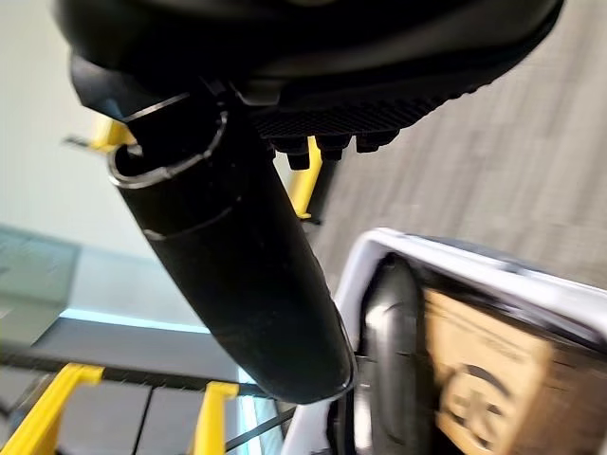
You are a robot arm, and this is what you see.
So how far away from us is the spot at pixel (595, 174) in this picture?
64.6 centimetres.
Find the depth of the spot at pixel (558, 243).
68.1 centimetres.
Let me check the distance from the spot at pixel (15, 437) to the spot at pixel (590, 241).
128.8 centimetres.
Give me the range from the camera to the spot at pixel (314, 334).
7.7 centimetres.
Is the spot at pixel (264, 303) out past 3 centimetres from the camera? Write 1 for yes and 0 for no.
1
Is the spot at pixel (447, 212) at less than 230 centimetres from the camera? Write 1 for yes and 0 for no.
1
